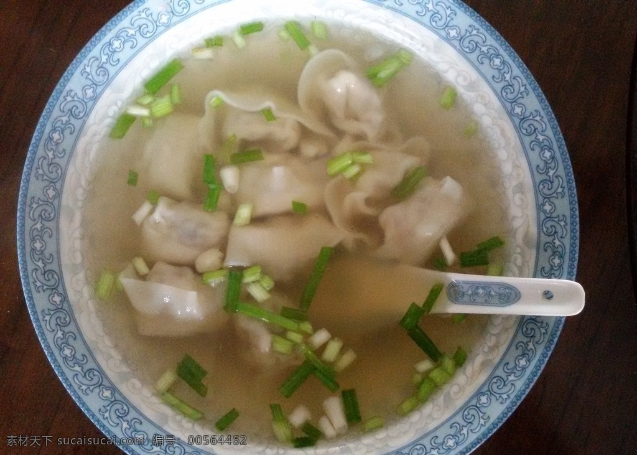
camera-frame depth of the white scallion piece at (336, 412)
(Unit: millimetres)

248 mm.

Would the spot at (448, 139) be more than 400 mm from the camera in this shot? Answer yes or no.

No.

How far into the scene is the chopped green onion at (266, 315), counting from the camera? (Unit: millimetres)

254 mm.

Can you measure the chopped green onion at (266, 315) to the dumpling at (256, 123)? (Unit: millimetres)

92 mm.

